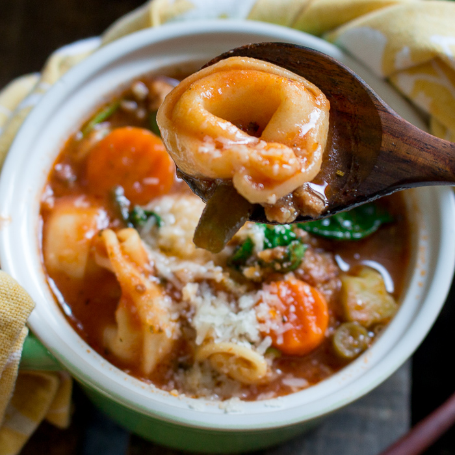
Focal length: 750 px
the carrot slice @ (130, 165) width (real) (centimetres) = 2.7
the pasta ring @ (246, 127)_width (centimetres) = 3.9
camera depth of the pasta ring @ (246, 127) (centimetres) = 18.1
